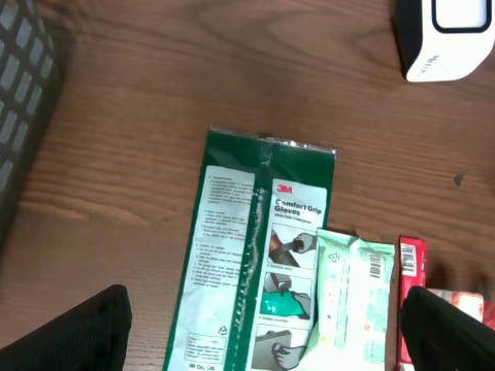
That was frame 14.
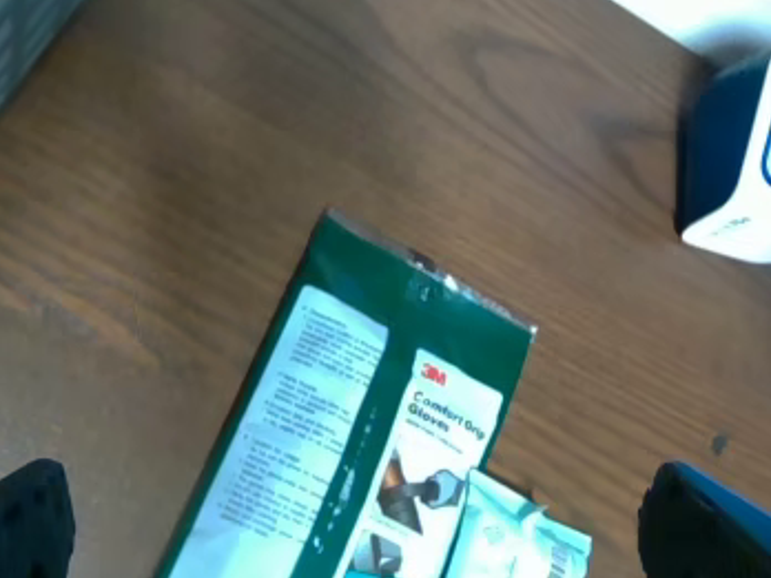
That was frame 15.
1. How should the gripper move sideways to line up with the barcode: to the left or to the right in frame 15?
right
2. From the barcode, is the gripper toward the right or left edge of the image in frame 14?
left
